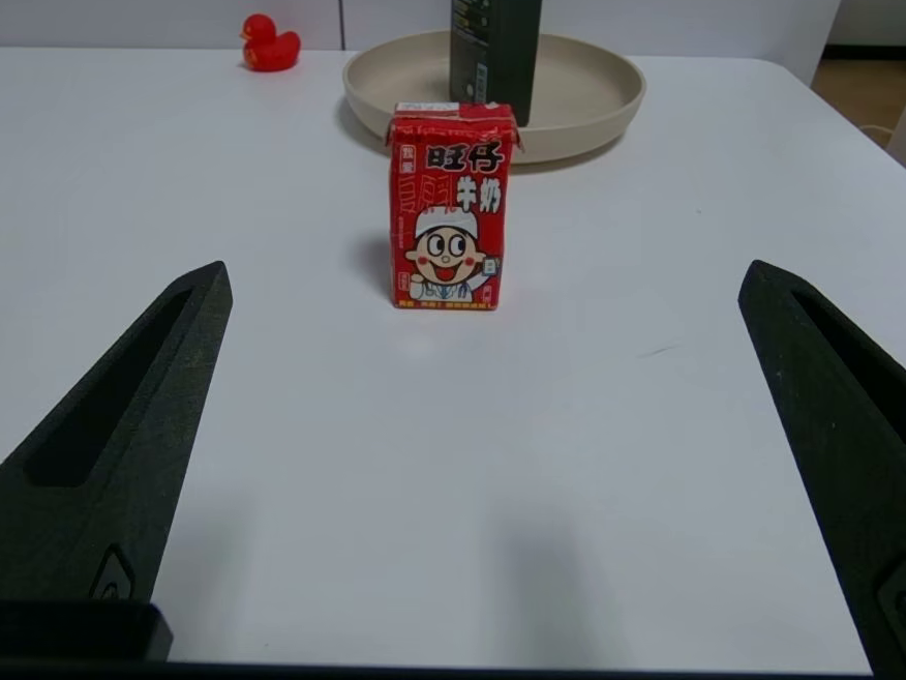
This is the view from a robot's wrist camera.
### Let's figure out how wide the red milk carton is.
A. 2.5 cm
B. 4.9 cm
B. 4.9 cm

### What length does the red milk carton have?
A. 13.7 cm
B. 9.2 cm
B. 9.2 cm

